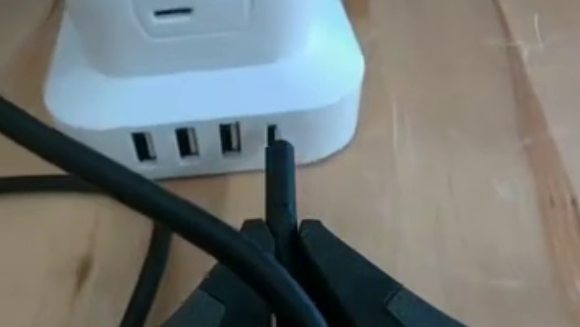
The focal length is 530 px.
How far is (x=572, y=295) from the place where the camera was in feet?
0.40

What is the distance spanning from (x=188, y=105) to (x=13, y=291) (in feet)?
0.19

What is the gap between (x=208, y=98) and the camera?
12.4 centimetres

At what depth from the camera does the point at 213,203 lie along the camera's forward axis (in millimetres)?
135

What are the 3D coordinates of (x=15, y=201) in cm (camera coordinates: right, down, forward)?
(-7.3, 1.0, 13.4)

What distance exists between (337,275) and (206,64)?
67 mm

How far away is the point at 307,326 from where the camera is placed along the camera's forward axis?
0.07 m

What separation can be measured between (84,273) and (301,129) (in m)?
0.06

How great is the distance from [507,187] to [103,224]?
0.10 metres

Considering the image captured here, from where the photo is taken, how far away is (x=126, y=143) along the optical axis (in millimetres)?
124

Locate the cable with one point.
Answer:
(40, 129)

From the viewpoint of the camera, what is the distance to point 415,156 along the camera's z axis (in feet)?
0.48

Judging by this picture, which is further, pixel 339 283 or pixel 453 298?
pixel 453 298

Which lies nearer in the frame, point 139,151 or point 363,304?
point 363,304

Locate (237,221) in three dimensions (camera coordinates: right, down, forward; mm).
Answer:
(-13, 14, 131)

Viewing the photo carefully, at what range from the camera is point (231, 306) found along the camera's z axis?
0.222 feet

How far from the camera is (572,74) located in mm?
172

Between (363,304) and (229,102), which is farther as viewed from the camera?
(229,102)
